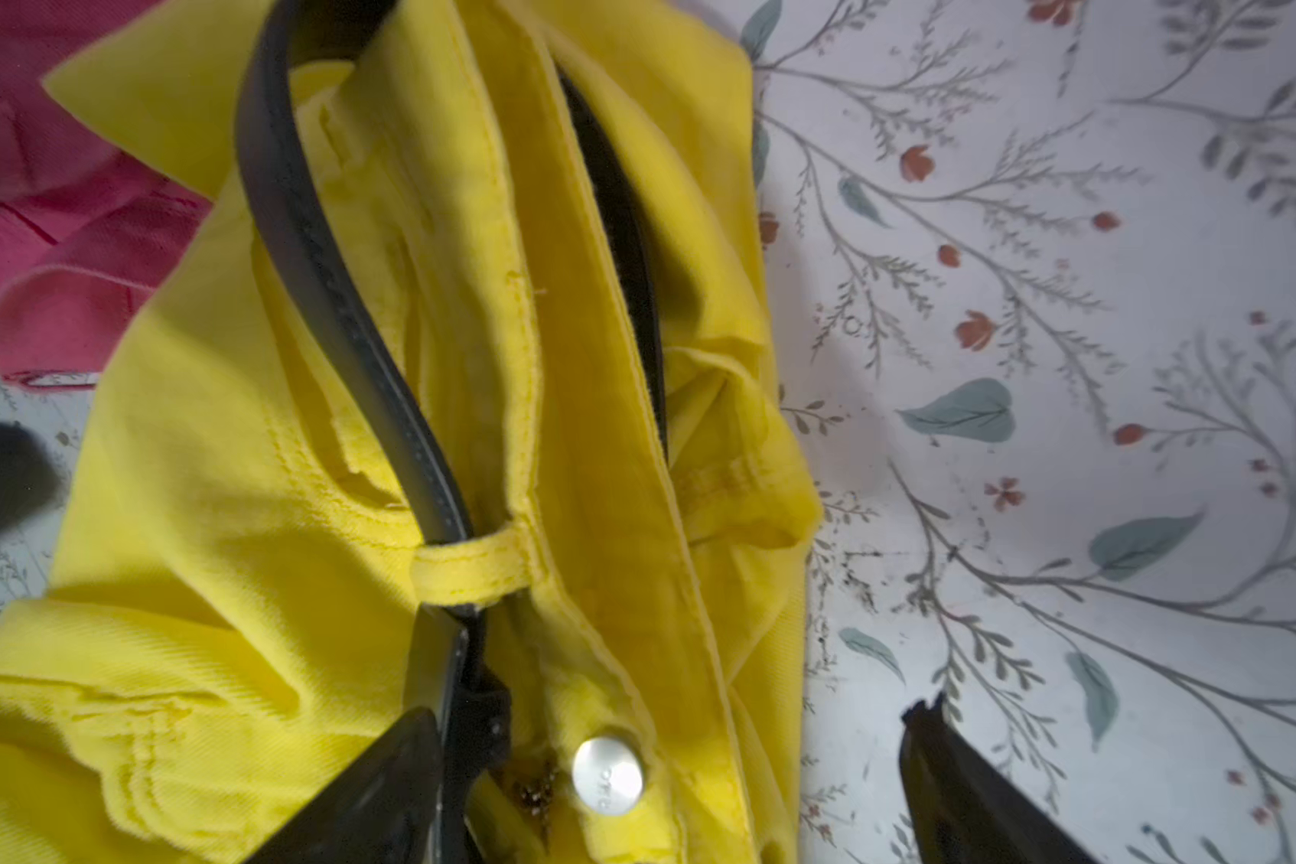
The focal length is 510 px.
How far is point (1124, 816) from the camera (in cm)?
15.6
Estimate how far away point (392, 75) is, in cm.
11.2
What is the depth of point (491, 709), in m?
0.103
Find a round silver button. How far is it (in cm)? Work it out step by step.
Pixel: (607, 774)
Edges: (571, 775), (643, 775)
Size in the image = 643 - 571 = 72 px
Real size: about 1.6 cm
Depth = focal length * real size / size in the image = 510 * 1.6 / 72 = 11.3 cm
